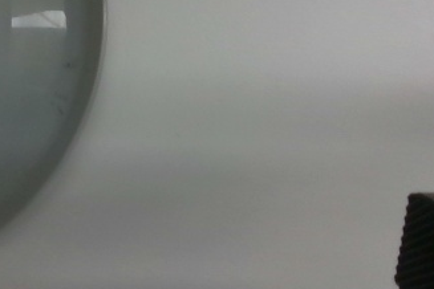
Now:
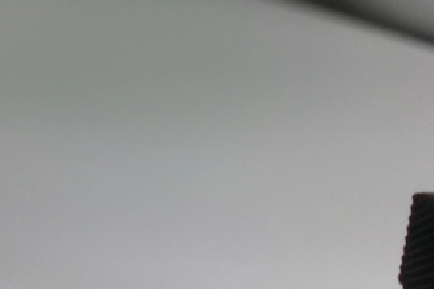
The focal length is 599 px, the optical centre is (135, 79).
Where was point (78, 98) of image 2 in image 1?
out of view
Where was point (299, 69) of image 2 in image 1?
out of view
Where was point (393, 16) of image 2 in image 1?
out of view
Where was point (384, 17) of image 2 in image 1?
out of view
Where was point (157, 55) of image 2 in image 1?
out of view
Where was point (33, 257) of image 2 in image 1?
out of view
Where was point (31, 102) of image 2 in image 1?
out of view
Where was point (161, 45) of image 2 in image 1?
out of view
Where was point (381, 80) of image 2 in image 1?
out of view
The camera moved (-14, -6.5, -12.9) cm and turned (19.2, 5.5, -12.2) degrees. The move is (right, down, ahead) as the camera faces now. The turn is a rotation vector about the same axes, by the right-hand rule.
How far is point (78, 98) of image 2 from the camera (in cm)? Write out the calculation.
Match in image 1: out of view, so can't triangulate
Depth by eye: about 36.3 cm
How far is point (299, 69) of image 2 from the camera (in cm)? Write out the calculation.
Match in image 1: out of view, so can't triangulate
Depth by eye: about 39.4 cm
